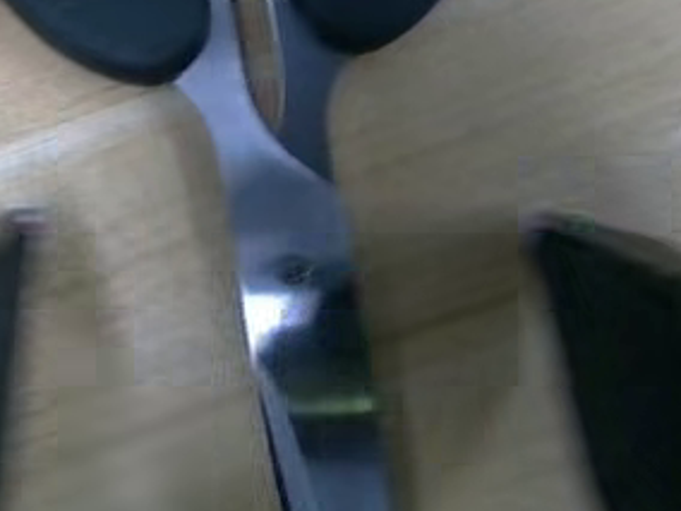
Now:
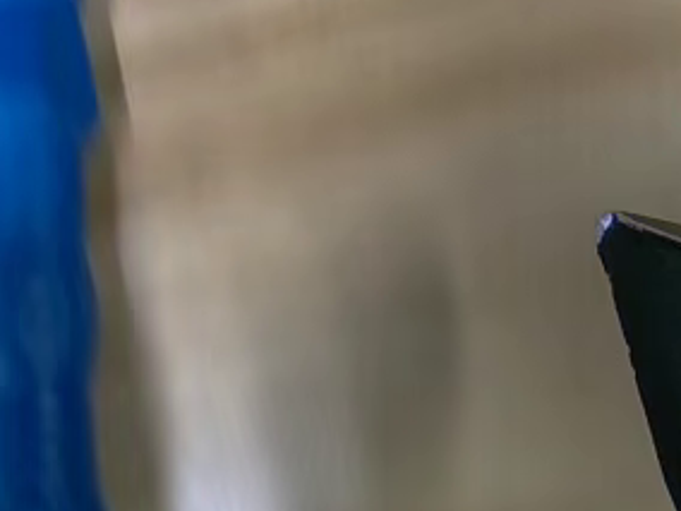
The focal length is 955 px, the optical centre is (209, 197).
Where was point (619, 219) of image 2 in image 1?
on the gripper
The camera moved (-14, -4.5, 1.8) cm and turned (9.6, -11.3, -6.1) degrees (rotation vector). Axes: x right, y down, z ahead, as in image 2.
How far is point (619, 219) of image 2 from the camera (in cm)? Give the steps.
In image 1: it moves with the camera, so can't triangulate
Estimated depth ≈ 10.2 cm
